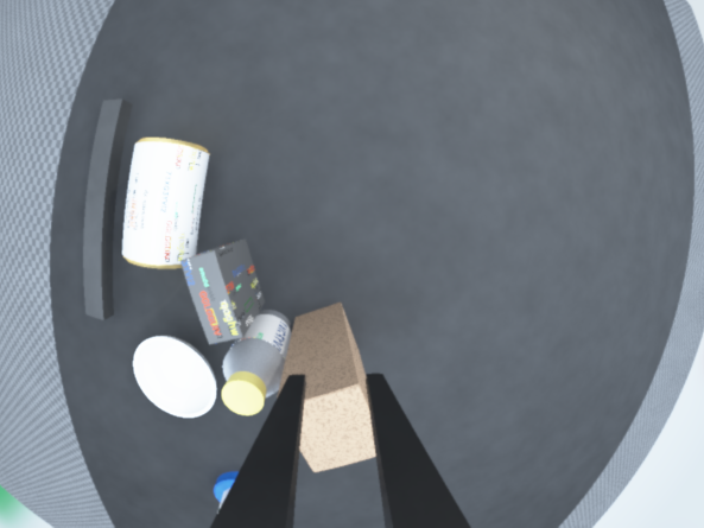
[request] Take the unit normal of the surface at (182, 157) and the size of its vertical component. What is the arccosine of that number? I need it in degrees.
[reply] around 45°
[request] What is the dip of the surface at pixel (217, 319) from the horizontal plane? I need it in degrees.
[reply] around 0°
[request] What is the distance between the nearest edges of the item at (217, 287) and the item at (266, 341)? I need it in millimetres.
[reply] around 8 mm
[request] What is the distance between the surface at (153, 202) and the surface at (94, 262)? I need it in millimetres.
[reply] around 145 mm
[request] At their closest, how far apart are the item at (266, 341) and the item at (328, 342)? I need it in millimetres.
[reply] around 7 mm
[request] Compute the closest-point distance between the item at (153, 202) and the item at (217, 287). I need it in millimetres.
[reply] around 14 mm
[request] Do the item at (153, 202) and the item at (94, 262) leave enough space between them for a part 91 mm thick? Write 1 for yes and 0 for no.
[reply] 0
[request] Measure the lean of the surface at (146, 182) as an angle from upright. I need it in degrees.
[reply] around 90°
